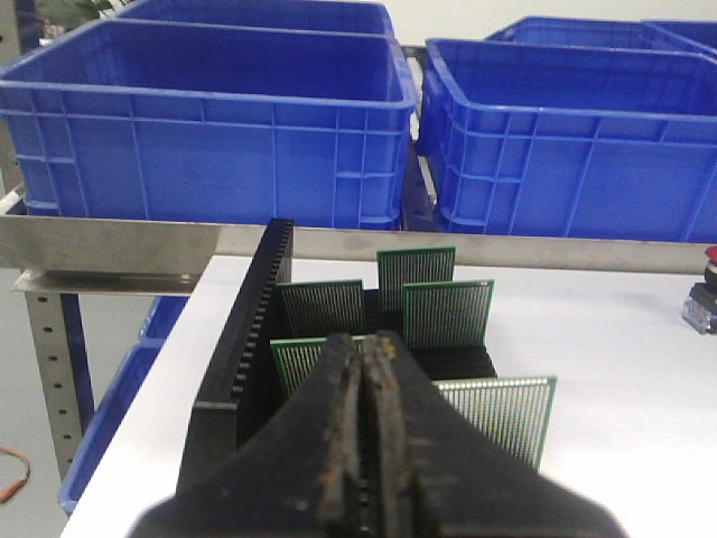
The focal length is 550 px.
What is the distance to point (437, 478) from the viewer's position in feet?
0.21

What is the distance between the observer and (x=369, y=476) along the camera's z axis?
0.10 metres

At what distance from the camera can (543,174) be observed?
0.59m

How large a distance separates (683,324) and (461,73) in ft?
1.55

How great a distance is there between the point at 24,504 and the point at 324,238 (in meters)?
0.96

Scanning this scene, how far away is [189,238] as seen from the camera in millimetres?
609

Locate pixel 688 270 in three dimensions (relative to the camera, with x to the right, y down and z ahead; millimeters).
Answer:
(382, 31, 643)

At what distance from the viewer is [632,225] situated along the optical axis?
627mm

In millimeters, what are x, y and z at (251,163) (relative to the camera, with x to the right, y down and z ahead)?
(-113, -85, 575)

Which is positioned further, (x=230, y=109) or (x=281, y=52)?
(x=281, y=52)

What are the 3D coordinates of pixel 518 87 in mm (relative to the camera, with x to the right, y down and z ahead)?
(241, -237, 840)

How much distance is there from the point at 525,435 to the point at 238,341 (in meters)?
0.16

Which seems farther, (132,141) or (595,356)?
(132,141)

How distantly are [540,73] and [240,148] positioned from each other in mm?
502

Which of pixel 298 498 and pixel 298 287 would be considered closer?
pixel 298 498

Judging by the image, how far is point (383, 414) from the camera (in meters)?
0.09

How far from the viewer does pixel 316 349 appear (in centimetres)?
31.0

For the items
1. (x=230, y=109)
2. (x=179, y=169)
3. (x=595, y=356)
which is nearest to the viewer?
(x=595, y=356)

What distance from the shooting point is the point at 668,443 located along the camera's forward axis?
378mm

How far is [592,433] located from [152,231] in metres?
0.47

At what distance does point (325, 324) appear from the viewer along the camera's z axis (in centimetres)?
40.3

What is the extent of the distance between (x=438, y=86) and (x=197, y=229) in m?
0.33

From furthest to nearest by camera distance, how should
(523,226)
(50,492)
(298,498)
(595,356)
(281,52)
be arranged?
(50,492), (281,52), (523,226), (595,356), (298,498)
